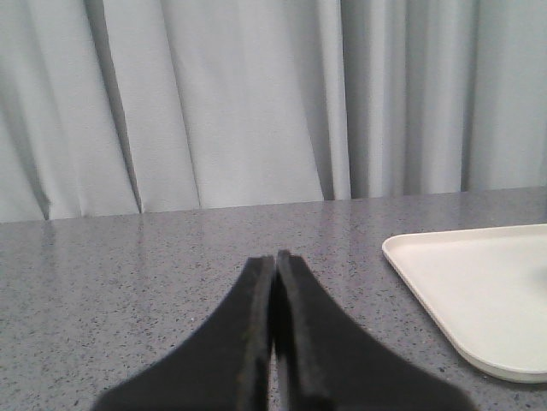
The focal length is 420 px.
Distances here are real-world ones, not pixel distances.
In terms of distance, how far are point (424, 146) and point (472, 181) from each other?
109 millimetres

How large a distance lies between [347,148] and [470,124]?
0.663ft

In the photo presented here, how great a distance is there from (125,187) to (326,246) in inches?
13.05

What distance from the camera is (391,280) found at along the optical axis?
14.99 inches

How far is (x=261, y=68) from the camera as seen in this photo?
603mm

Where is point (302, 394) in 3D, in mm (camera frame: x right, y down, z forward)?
(4, 31, 63)

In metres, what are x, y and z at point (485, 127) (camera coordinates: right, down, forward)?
(0.333, -0.093, 0.664)

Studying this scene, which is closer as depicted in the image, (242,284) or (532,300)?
(242,284)

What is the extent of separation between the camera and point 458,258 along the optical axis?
41.1 centimetres

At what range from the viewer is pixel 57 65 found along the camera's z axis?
580mm

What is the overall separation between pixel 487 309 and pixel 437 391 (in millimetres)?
305

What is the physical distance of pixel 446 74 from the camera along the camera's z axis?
24.21 inches

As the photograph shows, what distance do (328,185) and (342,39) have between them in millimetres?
217

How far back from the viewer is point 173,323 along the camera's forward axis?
1.096 feet

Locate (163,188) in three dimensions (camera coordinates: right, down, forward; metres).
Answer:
(-0.167, 0.003, 0.634)

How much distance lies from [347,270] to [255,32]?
361mm

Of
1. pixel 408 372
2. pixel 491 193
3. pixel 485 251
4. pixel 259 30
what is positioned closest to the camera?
pixel 408 372

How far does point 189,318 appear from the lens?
340 millimetres

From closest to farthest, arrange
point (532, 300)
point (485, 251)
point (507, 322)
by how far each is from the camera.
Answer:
point (507, 322), point (532, 300), point (485, 251)

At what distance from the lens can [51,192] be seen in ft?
2.09

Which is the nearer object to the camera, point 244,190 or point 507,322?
point 507,322

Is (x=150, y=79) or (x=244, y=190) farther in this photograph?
(x=244, y=190)

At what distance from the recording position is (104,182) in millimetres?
629
